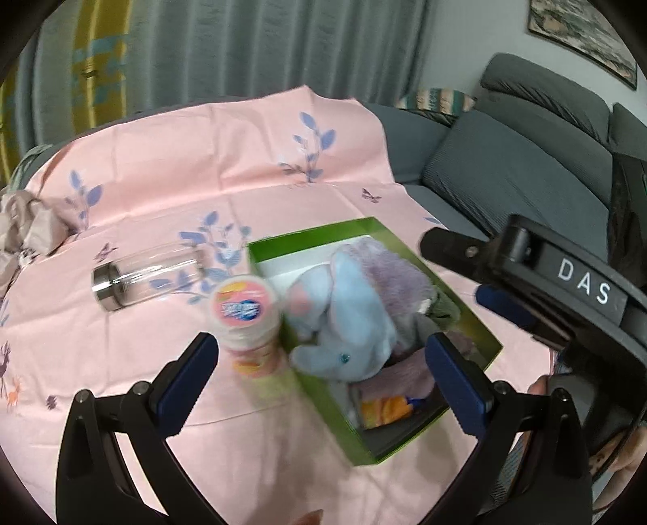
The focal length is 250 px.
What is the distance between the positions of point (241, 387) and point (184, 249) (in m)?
0.249

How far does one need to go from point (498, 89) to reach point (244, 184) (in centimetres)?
95.4

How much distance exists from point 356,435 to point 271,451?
0.098 metres

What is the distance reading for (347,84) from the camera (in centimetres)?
95.0

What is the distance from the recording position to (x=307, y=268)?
365mm

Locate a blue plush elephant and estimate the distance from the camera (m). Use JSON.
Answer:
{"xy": [352, 319], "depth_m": 0.164}

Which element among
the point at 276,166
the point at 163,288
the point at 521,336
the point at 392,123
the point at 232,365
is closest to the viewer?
the point at 232,365

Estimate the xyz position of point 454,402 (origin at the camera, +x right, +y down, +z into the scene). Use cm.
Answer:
(4.9, 5.2, 7.4)

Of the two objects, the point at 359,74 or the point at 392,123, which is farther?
the point at 359,74

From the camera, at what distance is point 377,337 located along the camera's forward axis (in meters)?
0.176

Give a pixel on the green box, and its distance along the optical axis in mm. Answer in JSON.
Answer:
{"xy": [307, 238], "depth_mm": 330}

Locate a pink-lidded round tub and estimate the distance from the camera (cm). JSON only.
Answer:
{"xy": [243, 315], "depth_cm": 17.8}

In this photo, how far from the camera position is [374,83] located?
99.6 cm

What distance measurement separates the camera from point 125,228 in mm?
376

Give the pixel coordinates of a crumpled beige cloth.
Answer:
(28, 226)

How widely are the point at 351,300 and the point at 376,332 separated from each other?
3.2cm

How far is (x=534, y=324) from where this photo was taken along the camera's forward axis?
0.397 feet

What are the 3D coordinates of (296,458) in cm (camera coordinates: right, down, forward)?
(-2.7, 18.4, 18.0)

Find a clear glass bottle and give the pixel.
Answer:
[150,275]

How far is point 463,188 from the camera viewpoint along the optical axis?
0.624 meters

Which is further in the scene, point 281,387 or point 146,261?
point 146,261

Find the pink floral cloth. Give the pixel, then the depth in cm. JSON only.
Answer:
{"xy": [202, 162], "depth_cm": 46.7}

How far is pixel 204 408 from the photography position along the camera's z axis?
20.1 cm
